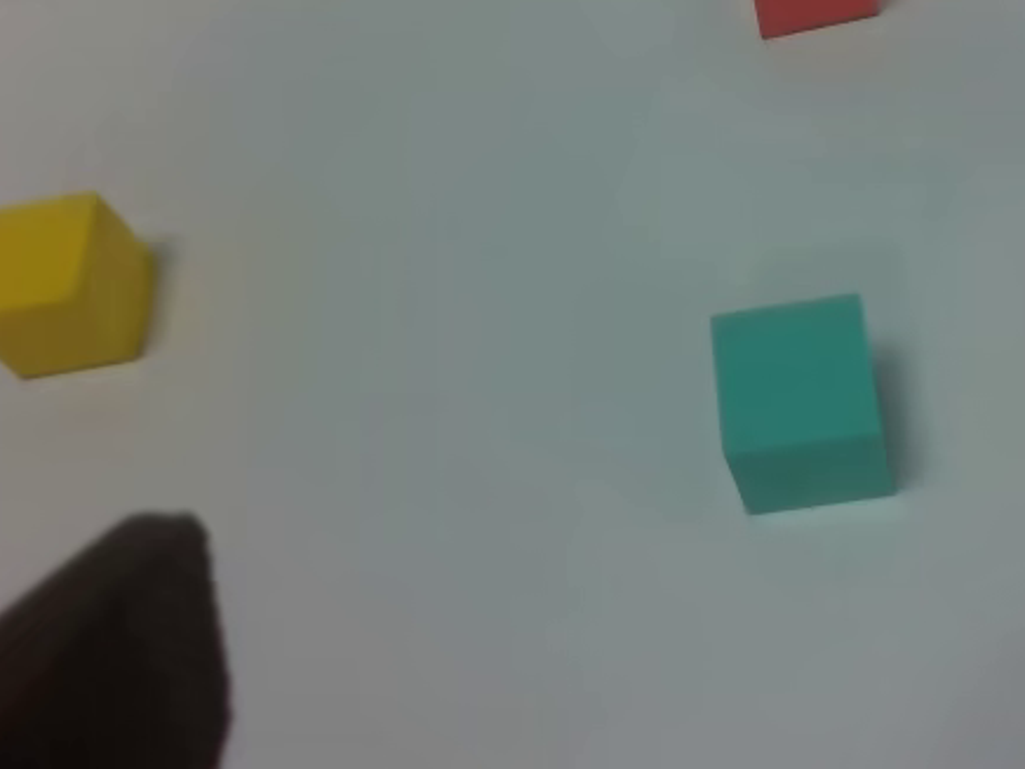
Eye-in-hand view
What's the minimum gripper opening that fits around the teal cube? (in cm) Approximately 4.0 cm
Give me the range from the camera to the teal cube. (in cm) Approximately 34.9 cm
